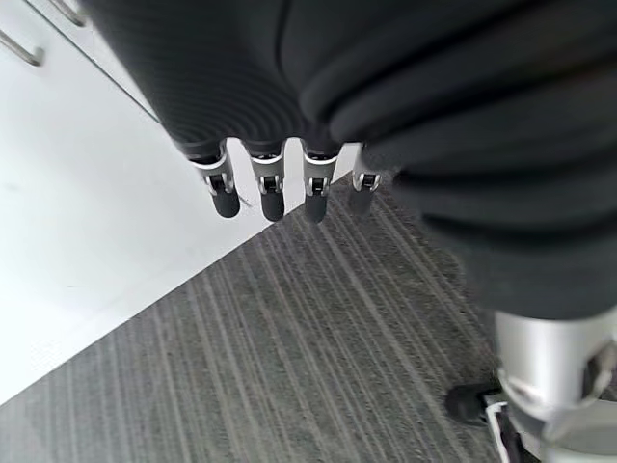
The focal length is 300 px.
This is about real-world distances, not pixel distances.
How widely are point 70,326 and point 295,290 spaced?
0.612 meters

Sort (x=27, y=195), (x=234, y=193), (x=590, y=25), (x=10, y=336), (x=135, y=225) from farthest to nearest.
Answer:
(x=10, y=336) > (x=135, y=225) > (x=27, y=195) > (x=234, y=193) > (x=590, y=25)

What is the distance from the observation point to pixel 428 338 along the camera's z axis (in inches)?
19.98

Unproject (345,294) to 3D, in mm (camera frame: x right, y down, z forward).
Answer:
(60, 88, 587)

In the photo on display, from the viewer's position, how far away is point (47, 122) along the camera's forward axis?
0.376m

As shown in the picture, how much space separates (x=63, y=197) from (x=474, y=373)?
2.298ft

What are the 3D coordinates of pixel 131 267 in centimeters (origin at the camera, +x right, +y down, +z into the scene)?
(-41.4, 4.1, 68.3)

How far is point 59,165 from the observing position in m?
0.428

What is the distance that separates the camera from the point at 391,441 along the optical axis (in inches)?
19.46

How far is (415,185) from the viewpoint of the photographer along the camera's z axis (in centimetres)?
7.2

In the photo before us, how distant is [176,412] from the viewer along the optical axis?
68.2 cm

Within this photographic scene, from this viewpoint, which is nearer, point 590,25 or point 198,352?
point 590,25

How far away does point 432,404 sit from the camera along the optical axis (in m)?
0.482

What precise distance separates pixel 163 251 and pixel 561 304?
72.8cm

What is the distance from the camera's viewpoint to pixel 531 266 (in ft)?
0.204

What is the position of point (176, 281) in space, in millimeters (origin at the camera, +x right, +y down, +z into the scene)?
(-362, 83, 792)

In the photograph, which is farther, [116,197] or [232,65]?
[116,197]

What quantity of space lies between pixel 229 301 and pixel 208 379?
17.4 cm

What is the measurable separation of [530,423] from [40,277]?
0.804 metres

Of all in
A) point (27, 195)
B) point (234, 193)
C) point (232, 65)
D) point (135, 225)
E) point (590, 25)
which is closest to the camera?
point (590, 25)

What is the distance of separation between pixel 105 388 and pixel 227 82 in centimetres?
97.9

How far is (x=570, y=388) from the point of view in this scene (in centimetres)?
9.6
